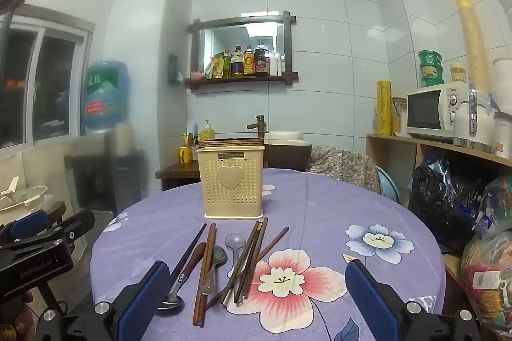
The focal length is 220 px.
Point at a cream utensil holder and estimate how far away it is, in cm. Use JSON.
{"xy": [231, 170], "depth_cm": 44.8}
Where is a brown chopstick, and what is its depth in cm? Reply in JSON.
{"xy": [200, 299], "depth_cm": 23.8}
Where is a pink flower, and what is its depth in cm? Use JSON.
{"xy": [283, 285], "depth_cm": 27.6}
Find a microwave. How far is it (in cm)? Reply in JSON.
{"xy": [432, 106], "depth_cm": 69.0}
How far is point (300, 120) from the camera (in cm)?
139.2
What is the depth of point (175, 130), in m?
1.313
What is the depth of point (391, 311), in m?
0.064
